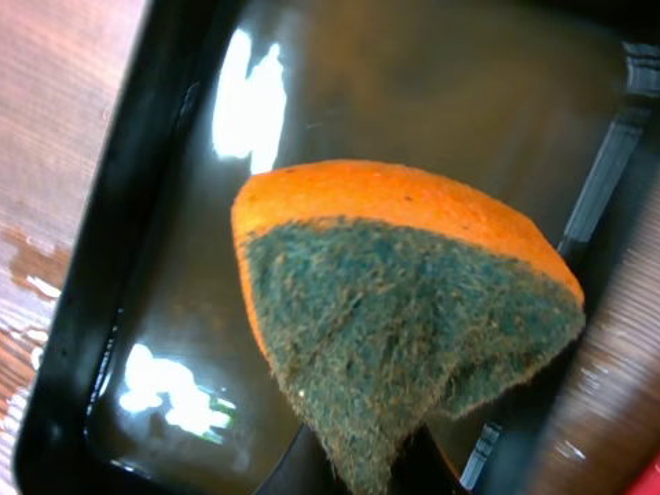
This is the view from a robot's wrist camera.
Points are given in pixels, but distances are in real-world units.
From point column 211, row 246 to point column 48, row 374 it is 82 mm.
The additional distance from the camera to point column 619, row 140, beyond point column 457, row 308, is 103 mm.
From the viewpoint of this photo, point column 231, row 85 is 199 mm away.
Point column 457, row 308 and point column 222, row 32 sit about 174 mm from each other.
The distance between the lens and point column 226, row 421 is 212 mm.
